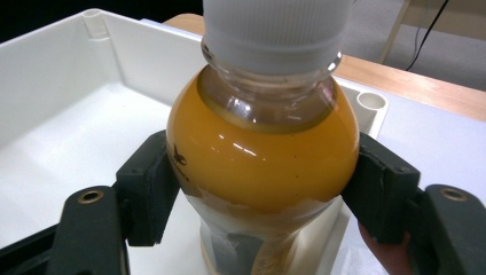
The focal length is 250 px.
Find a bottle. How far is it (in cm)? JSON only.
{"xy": [261, 128], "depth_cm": 6.2}
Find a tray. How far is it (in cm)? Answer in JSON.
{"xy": [96, 71], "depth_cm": 28.3}
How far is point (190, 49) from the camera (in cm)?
21.5
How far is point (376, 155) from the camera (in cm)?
7.9
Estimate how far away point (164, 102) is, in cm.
27.8
